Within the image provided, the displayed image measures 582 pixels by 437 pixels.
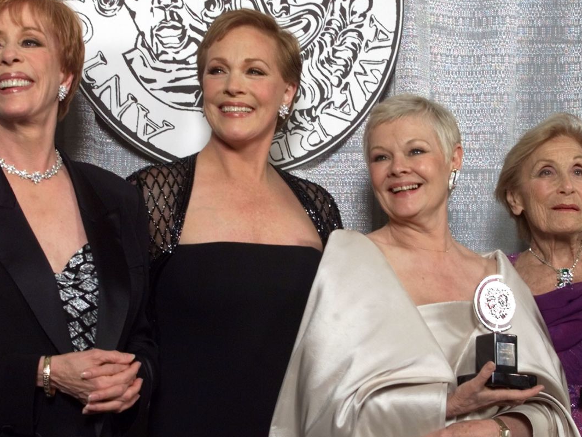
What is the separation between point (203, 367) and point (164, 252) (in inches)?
12.4

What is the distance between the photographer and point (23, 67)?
2.29 m

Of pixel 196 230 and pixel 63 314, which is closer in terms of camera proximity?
pixel 63 314

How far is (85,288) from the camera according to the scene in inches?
85.7

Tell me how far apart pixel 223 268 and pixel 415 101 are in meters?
0.65

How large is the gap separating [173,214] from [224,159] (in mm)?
255

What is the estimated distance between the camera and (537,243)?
2.84 m

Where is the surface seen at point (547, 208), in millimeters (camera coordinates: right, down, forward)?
(734, -29, 2752)

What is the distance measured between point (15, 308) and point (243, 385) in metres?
0.64

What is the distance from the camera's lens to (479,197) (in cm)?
335

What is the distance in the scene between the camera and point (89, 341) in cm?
215

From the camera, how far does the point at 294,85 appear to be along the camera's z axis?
2817mm

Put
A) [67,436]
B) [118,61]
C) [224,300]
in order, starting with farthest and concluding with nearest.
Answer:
[118,61]
[224,300]
[67,436]

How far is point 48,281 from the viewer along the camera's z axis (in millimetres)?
2070

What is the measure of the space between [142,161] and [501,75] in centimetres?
130

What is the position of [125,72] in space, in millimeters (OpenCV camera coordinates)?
(-526, -465, 3071)

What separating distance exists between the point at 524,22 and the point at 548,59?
0.17 meters

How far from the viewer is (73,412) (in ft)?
6.83

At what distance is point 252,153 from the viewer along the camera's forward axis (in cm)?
271

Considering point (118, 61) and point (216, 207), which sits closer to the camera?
point (216, 207)

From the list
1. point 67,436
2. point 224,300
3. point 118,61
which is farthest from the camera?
point 118,61

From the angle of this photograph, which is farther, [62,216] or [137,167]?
[137,167]

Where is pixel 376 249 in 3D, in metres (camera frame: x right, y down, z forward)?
(0.21, 0.08, 2.34)
